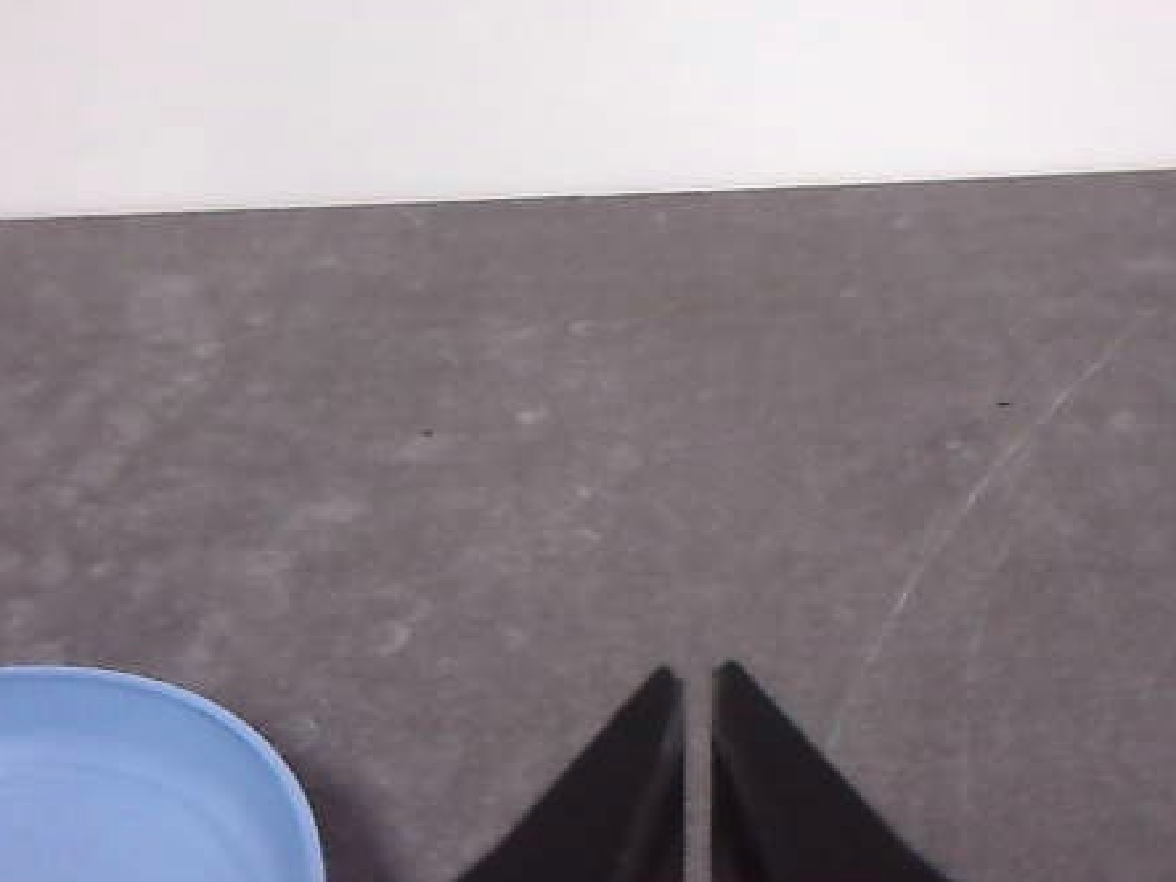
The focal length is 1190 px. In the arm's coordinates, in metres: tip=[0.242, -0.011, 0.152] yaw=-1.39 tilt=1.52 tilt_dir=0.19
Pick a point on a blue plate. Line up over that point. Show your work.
Blue plate: at (51, 851)
Spot straight below the gripper: below the picture
Offset right in the picture ≈ -0.166 m
Offset up in the picture ≈ 0.118 m
Picture right, in the arm's axes = (cos(yaw), sin(yaw)) = (cos(-1.39), sin(-1.39)) = (0.180, -0.984)
Picture up, in the arm's axes = (-sin(yaw), cos(yaw)) = (0.984, 0.180)
Move = offset right × picture right + offset up × picture up = -0.166 × (0.180, -0.984) + 0.118 × (0.984, 0.180) = (0.086, 0.185) m
Goal = tip + move = (0.242, -0.011) + (0.086, 0.185) = (0.328, 0.174) m
Length of the move = √(0.086² + 0.185²) = 0.204 m
Lined up to begin with (within 0.02 m)? 0.204 ≥ 0.02, so no
